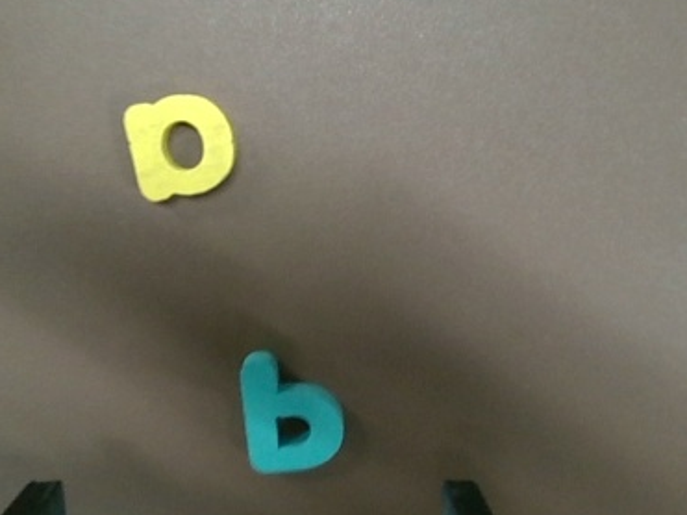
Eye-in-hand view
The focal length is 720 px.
Please compute the straight-line distance between the surface at (439, 428) and the surface at (410, 304).
~3.6 cm
How far does the surface at (421, 401) lie from the point of view of this shot?
~19.7 cm
How far back from the lens is the surface at (562, 0)?
~17.5 cm
From this vantage point, how far off is the surface at (289, 351)?
~19.1 cm
The surface at (439, 428): how much farther than the surface at (334, 2)?
~2.6 cm
